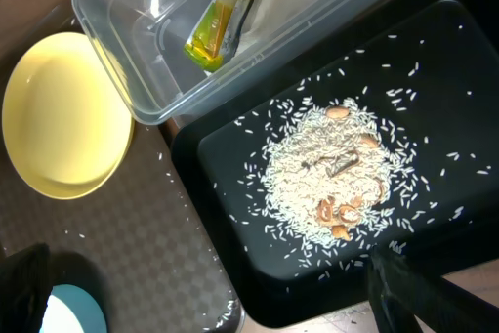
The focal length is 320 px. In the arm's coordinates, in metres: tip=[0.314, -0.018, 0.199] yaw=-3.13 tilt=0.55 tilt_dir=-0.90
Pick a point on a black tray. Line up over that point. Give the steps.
Black tray: pixel (469, 124)
Where the gripper would land: (285, 194)
Gap right in the picture ≈ 0.135 m
Gap up in the picture ≈ 0.059 m
Picture right, in the arm's axes = (cos(yaw), sin(yaw)) = (cos(-3.13), sin(-3.13)) = (-1.000, -0.012)
Picture up, in the arm's axes = (-sin(yaw), cos(yaw)) = (0.012, -1.000)
Move = gap right × picture right + gap up × picture up = 0.135 × (-1.000, -0.012) + 0.059 × (0.012, -1.000) = (-0.134, -0.061) m
Target = tip + move = (0.314, -0.018) + (-0.134, -0.061) = (0.180, -0.079) m
Length of the move = √((-0.134)² + (-0.061)²) = 0.147 m
Lined up before moving (within 0.02 m)? 0.147 ≥ 0.02, so no
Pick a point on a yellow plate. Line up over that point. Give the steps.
Yellow plate: pixel (67, 122)
Where the gripper would land: (285, 194)
Gap right in the picture ≈ -0.249 m
Gap up in the picture ≈ 0.073 m
Picture right, in the arm's axes = (cos(yaw), sin(yaw)) = (cos(-3.13), sin(-3.13)) = (-1.000, -0.012)
Picture up, in the arm's axes = (-sin(yaw), cos(yaw)) = (0.012, -1.000)
Move = gap right × picture right + gap up × picture up = -0.249 × (-1.000, -0.012) + 0.073 × (0.012, -1.000) = (0.250, -0.070) m
Target = tip + move = (0.314, -0.018) + (0.250, -0.070) = (0.564, -0.088) m
Length of the move = √(0.250² + (-0.070)²) = 0.260 m
Lined up before moving (within 0.02 m)? 0.260 ≥ 0.02, so no
